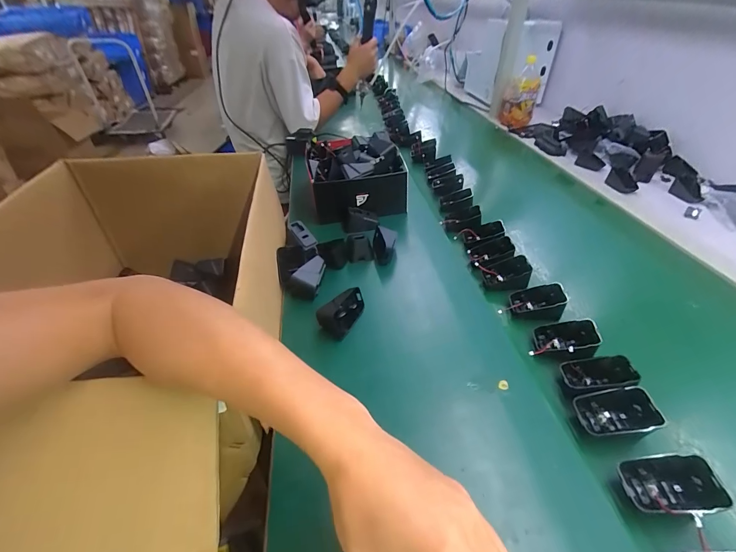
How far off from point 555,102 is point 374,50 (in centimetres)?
76.2

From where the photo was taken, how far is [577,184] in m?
0.945

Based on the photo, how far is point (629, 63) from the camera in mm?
1154

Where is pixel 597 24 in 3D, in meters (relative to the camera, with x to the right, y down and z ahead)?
(0.768, -0.843, 1.172)

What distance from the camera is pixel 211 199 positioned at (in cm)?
70.7

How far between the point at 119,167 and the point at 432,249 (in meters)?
0.604

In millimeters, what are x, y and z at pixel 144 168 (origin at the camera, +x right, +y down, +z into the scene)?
(-424, -204, 665)

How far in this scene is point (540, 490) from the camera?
0.319 meters

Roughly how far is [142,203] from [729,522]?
0.933 m

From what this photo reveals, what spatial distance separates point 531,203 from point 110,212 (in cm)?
116.1

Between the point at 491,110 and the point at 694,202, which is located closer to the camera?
the point at 694,202

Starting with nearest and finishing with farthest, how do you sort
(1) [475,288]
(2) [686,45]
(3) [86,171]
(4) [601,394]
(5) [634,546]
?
(5) [634,546], (4) [601,394], (1) [475,288], (3) [86,171], (2) [686,45]

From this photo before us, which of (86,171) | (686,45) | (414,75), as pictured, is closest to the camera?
(86,171)

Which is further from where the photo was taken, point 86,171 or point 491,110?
point 491,110

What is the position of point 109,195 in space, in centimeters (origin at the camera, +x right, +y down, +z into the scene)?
(-50.2, -15.7, 67.9)

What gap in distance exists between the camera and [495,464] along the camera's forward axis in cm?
33.7

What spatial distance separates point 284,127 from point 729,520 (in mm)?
1248

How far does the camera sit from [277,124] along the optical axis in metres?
1.162

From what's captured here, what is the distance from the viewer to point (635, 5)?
1088mm

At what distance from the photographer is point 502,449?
13.68 inches

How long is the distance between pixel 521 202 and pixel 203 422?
1.202 meters

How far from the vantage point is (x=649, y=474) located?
0.313 meters
